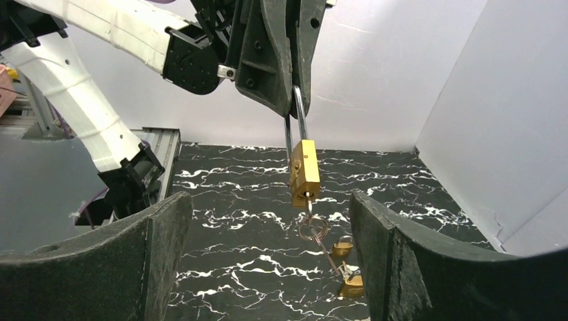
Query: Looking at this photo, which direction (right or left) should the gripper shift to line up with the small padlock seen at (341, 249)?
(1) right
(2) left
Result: 1
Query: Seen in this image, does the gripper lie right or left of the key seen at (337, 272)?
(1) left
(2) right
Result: 1
